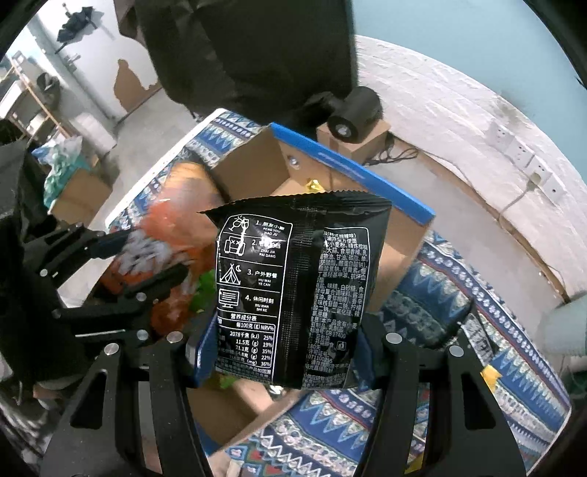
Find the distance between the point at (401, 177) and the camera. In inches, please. 28.8
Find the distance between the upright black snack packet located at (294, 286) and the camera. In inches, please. 3.5
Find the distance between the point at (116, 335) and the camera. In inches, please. 3.6
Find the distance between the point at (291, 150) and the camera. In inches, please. 11.2
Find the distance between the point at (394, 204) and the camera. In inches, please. 8.1
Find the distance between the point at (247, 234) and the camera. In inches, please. 3.6
